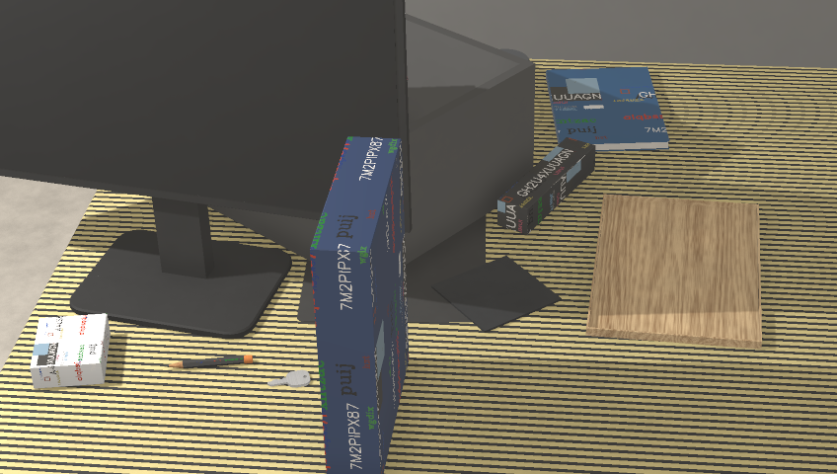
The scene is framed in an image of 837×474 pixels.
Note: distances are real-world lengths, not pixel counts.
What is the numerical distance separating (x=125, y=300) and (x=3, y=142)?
0.22 metres

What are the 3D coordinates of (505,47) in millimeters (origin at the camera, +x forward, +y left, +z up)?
(2348, -128, 276)

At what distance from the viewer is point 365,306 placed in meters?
1.43

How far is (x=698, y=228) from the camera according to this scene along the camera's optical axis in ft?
6.26

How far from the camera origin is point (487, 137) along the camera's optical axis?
74.50 inches

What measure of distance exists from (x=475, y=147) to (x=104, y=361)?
1.635ft

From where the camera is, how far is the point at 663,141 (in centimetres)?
206.3

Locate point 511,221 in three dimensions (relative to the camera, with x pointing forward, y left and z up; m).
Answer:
(1.913, -0.111, 0.018)

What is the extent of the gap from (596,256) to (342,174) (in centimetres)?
44.7

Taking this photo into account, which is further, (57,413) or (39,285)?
(39,285)

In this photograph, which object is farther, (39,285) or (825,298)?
(39,285)

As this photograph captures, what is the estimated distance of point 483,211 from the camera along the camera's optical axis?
1.94m

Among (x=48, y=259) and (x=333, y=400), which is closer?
(x=333, y=400)

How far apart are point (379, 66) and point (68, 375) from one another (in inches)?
18.17

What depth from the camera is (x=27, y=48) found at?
5.624ft

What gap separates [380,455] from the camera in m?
1.53

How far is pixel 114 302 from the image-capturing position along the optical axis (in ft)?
5.90
